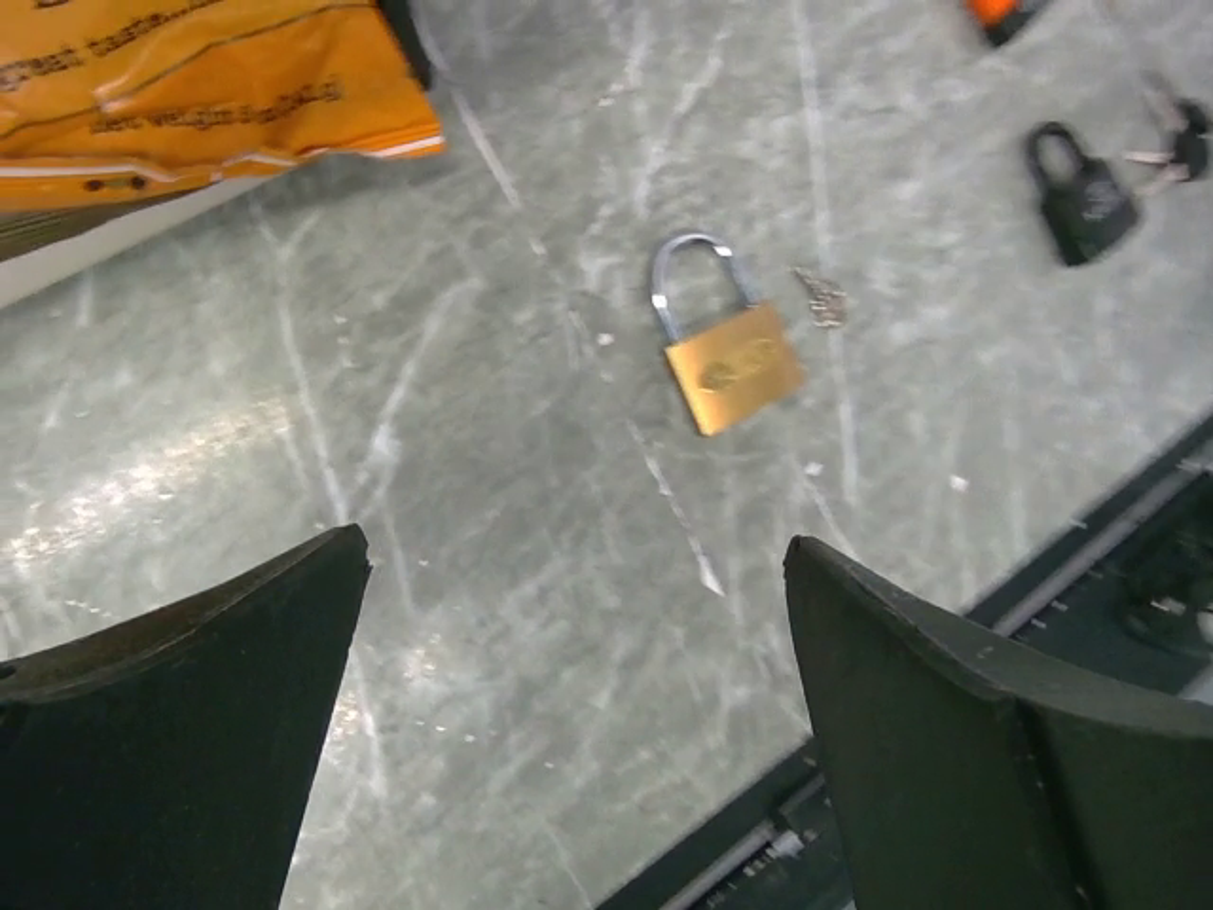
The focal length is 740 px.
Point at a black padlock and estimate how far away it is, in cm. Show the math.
Pixel: (1088, 209)
Edge pixels: (1051, 122), (1107, 249)
Size in the image = sqrt((1107 - 1051)^2 + (249 - 122)^2) = 139 px
Actual size ≈ 9.0 cm
Distance = focal length * actual size / size in the image = 740 * 9.0 / 139 = 47.9 cm
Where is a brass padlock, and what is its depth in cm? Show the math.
Pixel: (734, 368)
Edge pixels: (675, 235), (756, 410)
Size in the image = sqrt((756 - 675)^2 + (410 - 235)^2) = 193 px
Actual size ≈ 10.2 cm
Distance = focal length * actual size / size in the image = 740 * 10.2 / 193 = 39.1 cm
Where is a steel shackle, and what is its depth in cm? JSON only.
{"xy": [688, 237], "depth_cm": 39.4}
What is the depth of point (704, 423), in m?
0.390
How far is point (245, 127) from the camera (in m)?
0.273
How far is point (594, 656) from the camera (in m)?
0.382
